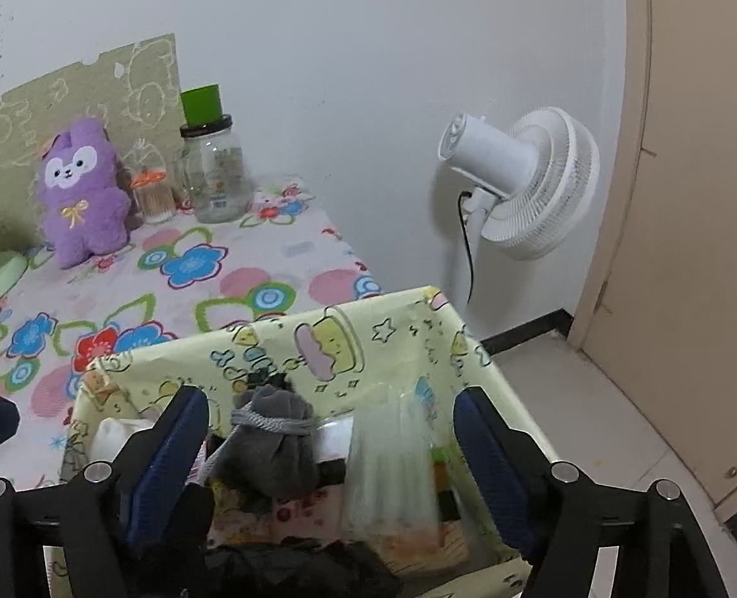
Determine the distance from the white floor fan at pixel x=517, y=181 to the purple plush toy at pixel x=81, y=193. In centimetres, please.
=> 67.2
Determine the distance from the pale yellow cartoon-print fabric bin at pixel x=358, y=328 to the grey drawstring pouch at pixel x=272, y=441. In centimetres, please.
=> 7.5
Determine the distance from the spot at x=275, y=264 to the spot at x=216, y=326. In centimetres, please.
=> 10.8
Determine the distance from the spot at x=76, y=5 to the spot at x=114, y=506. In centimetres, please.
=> 67.5
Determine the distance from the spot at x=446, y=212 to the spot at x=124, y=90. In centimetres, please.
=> 67.1
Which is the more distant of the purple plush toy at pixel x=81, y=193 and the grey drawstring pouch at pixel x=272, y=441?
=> purple plush toy
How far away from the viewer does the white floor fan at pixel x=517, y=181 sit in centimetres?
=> 60.7
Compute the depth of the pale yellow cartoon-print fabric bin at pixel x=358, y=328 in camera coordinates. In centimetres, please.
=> 20.6
